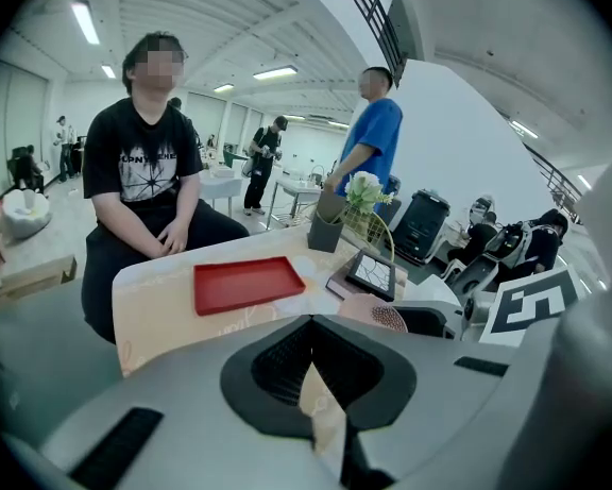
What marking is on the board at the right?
It has a bold, blocky black-and-white pattern, like a fiducial marker.
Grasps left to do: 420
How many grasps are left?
There are 420 grasps left to do.
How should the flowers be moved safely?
Grip the container they stand in rather than the blooms, and keep it upright.
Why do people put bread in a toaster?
They toast it to make it warm, crisp and browned.
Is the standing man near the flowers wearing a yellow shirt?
No, his shirt is blue.
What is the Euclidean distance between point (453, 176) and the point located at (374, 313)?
About 123.1 inches, straight-line.
